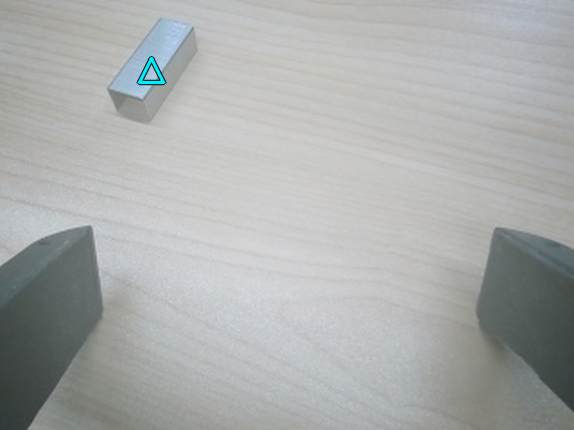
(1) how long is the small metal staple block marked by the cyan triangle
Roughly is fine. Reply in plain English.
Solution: Looks like 0.04 m.
